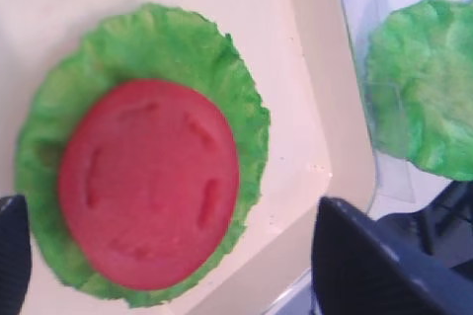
the tomato slice @ (147, 183) horizontal offset from tool tip	Left: 8 millimetres.
the tomato slice @ (147, 183) depth along approach from fingertips	56 millimetres.
remaining TCP advance to the lettuce @ (242, 101)	113 millimetres.
side shift to align with the lettuce @ (242, 101)	Right: 36 millimetres.
